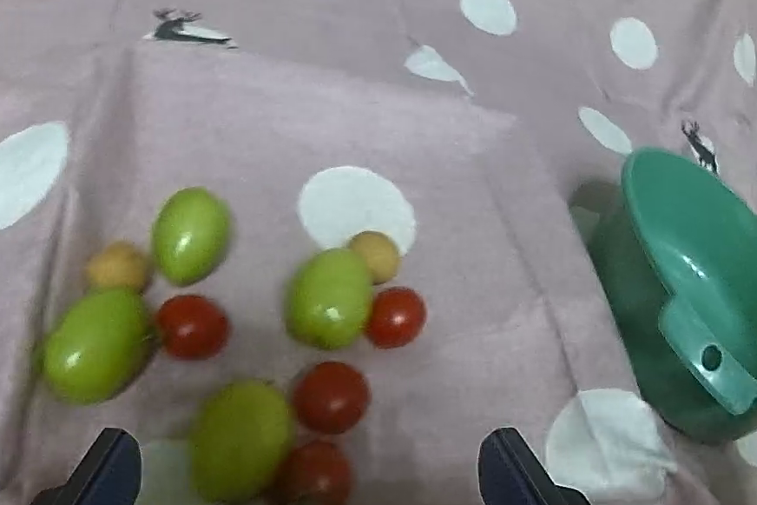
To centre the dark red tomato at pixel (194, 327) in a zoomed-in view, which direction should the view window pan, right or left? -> left
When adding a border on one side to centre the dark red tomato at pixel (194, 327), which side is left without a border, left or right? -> right
